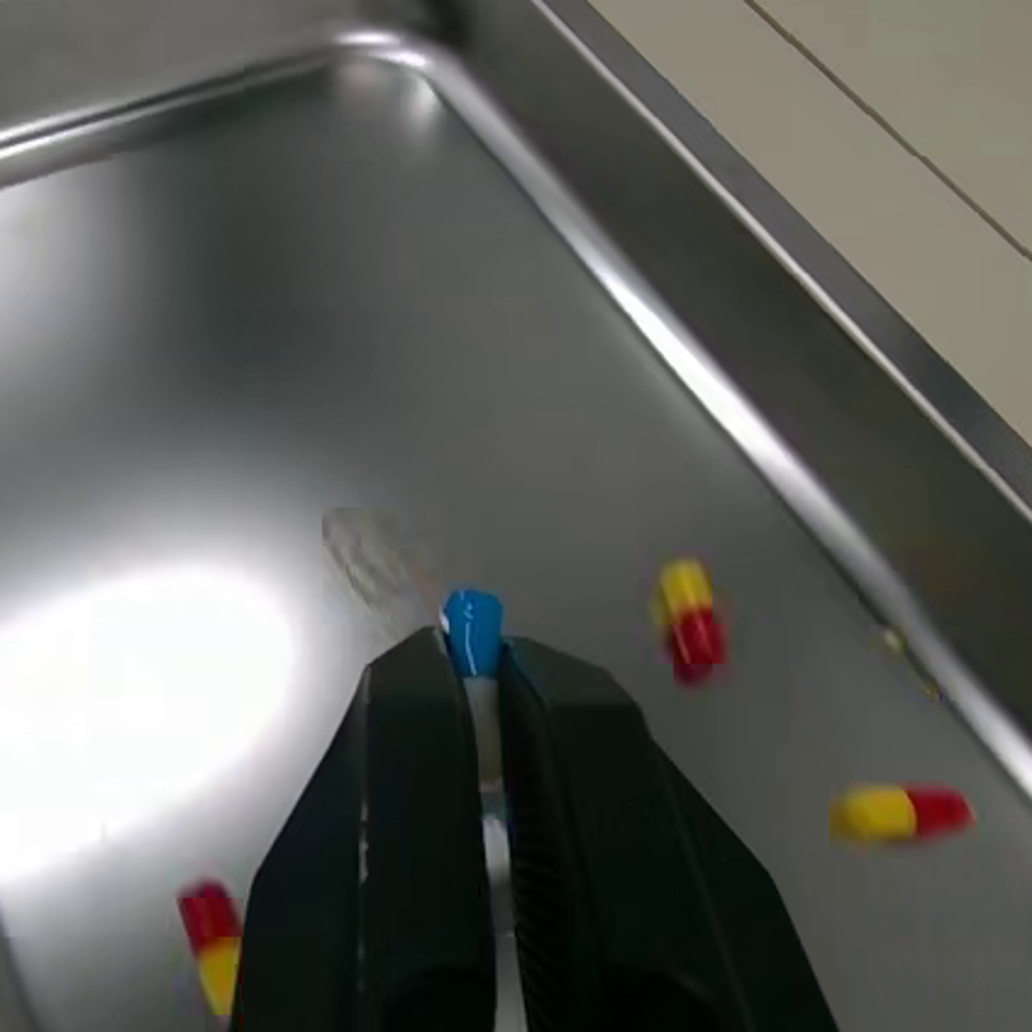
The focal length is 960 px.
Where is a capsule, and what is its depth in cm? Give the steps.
Location: (869, 816)
Edges: (833, 813), (972, 813)
Apparent size = 972 − 833 = 139 px
True size ≈ 2.4 cm
Depth = focal length × true size / apparent size = 960 × 2.4 / 139 = 16.6 cm
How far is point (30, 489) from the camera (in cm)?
17.7
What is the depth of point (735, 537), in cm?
18.4
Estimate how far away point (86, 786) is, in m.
0.15
